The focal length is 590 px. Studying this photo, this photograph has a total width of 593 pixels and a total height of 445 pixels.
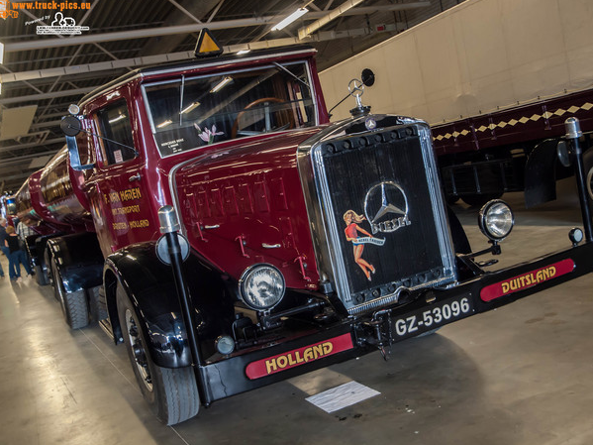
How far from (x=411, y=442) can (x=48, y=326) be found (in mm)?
5801

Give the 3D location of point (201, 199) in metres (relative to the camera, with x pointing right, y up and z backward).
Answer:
(-0.63, 0.15, -3.93)

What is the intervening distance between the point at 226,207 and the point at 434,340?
1815 mm

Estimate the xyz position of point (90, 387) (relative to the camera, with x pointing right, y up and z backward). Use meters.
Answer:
(-1.61, -1.28, -4.64)

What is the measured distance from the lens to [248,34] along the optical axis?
1759cm

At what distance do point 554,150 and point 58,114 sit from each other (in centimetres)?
2245

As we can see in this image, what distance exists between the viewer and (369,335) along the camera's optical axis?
9.81 ft

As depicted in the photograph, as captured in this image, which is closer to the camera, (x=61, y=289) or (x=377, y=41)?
(x=61, y=289)

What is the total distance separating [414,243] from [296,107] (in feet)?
5.37

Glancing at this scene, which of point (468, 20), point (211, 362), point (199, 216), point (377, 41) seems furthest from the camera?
point (377, 41)

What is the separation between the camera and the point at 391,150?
10.9ft

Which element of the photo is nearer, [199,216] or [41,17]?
[199,216]

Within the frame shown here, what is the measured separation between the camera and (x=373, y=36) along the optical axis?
59.7ft

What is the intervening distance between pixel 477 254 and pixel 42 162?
29.6m

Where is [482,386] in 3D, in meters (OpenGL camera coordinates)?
(1.05, -0.93, -3.39)

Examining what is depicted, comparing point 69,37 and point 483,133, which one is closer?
point 483,133

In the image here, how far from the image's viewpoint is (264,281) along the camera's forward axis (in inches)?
116

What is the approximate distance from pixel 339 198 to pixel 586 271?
1620mm

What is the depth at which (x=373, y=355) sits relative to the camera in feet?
14.0

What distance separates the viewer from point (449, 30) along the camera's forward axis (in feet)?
28.5

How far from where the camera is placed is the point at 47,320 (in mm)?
7803

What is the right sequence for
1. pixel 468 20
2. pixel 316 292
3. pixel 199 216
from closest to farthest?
pixel 316 292, pixel 199 216, pixel 468 20

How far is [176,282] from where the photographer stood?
2.88m
